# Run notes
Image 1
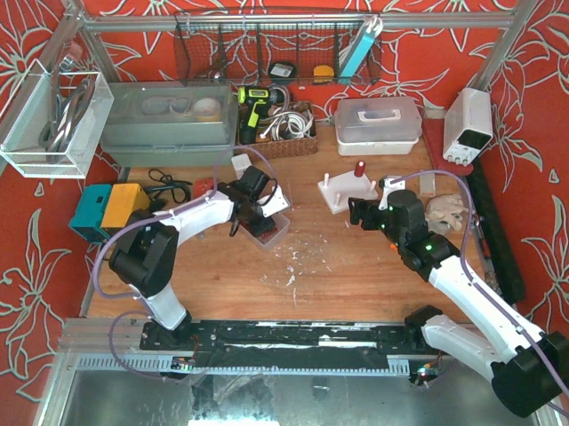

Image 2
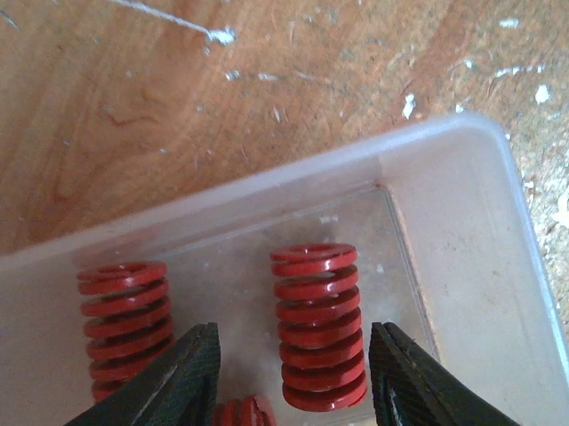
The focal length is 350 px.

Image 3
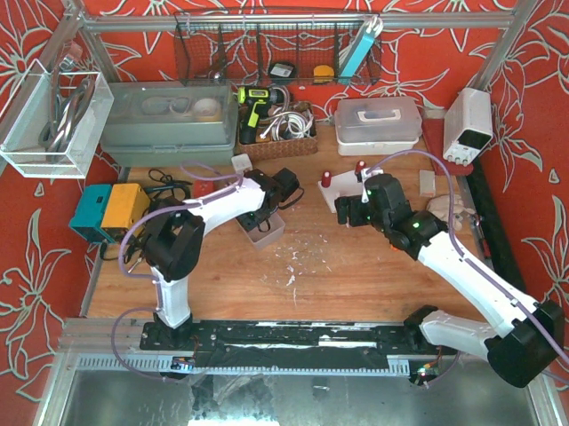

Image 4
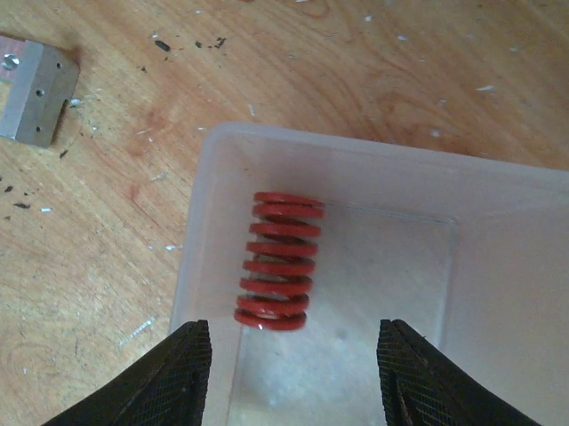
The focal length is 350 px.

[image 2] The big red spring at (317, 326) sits 11.2 centimeters from the camera.
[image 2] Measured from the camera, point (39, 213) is 14.7 centimeters away.
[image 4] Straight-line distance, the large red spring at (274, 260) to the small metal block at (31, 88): 13.2 centimeters.
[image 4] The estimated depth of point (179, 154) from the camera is 16.5 centimeters.
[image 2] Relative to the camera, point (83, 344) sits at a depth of 14.8 centimeters.
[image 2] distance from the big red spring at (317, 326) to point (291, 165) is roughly 6.2 centimeters
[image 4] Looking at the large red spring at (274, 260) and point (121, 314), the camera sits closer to the large red spring at (274, 260).
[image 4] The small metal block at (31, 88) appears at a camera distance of 15.2 centimeters.
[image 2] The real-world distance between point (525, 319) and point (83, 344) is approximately 18.3 centimeters.
